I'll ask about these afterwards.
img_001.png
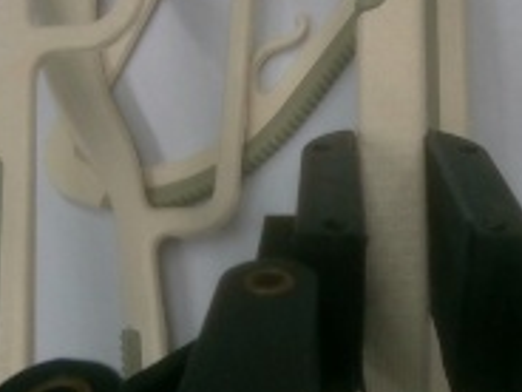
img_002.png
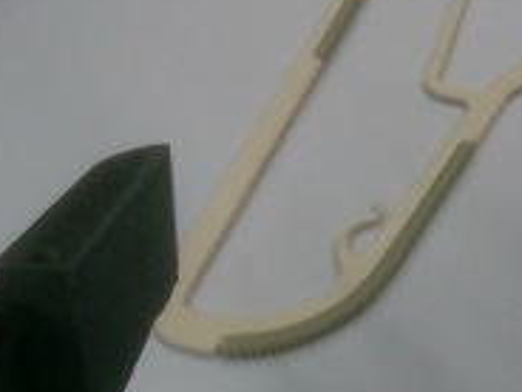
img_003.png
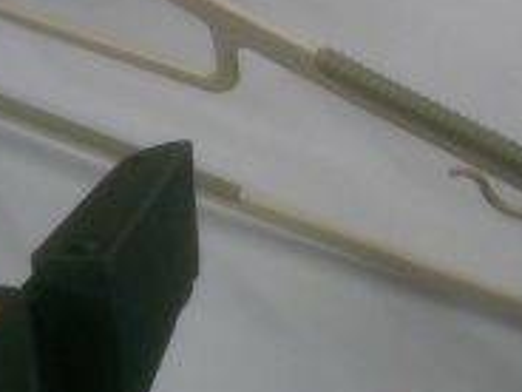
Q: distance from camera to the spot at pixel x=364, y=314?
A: 20.2 cm.
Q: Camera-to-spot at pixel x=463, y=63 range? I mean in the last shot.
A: 24.5 cm.
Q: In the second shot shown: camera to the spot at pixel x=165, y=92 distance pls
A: 27.3 cm.
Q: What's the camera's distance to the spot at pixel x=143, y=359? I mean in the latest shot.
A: 7.9 cm.
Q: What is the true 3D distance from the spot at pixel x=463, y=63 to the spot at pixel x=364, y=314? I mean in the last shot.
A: 11.4 cm.
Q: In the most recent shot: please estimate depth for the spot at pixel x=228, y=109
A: 24.5 cm.
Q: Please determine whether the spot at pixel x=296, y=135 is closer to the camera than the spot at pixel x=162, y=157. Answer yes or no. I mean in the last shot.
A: No.
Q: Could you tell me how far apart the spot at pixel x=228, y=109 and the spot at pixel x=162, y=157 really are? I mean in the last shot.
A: 15.4 cm.
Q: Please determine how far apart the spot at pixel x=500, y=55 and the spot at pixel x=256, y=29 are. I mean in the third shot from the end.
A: 6.9 cm.
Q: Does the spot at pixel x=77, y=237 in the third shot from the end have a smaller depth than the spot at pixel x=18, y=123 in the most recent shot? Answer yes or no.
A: Yes.
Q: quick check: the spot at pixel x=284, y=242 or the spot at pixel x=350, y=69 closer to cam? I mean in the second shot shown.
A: The spot at pixel x=284, y=242.
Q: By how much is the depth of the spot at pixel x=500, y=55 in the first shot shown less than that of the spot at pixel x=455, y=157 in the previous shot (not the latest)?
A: 8.3 cm.
